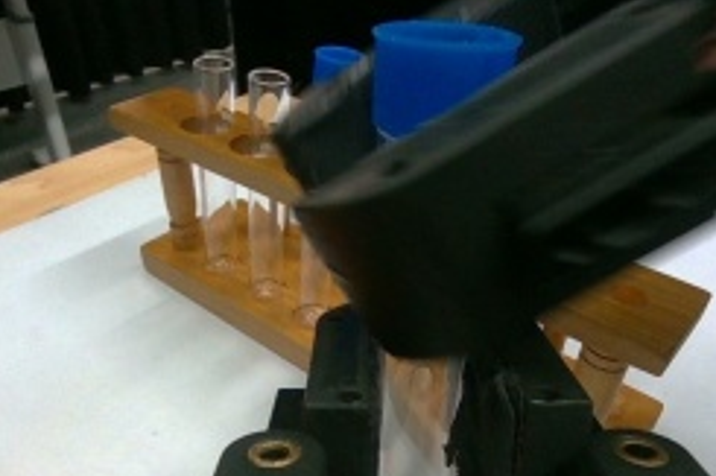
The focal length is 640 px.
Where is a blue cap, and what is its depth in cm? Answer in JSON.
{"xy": [442, 56], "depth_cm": 5.8}
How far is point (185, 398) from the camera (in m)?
0.259
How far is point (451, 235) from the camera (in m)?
0.063
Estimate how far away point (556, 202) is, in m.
0.062
